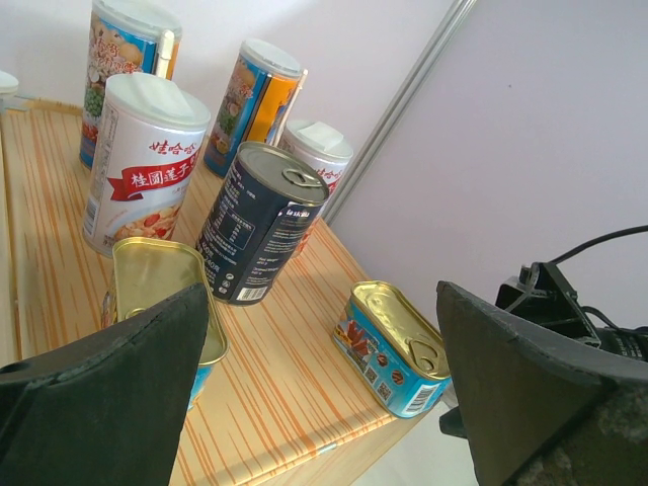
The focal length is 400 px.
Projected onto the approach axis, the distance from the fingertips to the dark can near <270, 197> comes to 4.4 in.
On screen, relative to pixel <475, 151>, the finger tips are lower.
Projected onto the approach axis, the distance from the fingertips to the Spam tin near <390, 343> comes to 1.7 in.
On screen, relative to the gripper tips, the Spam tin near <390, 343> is lower.
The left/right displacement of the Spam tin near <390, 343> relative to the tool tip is 1.9 in to the right.
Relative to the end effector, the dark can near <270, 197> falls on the left.
